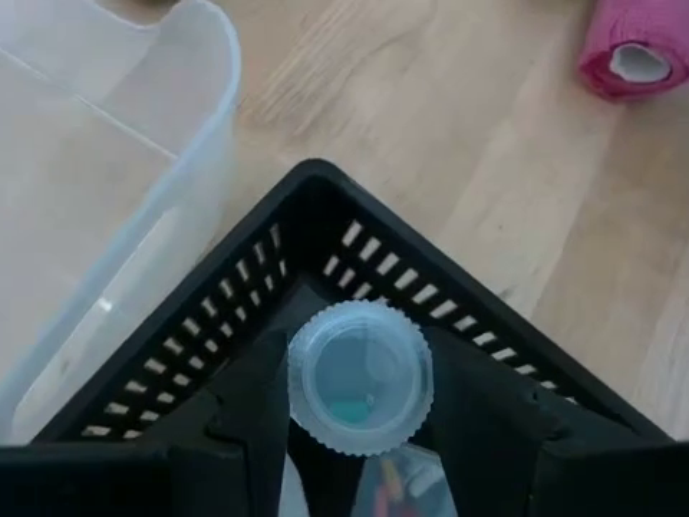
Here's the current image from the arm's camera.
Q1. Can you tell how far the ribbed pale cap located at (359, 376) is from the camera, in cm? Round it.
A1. 10cm

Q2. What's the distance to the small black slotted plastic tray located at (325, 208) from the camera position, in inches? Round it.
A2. 5in

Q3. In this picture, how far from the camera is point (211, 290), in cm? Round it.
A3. 11cm

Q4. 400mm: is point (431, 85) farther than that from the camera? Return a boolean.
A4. False

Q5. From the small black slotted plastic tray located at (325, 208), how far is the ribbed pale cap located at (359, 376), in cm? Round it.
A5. 5cm

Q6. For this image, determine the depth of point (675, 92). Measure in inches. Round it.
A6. 9in

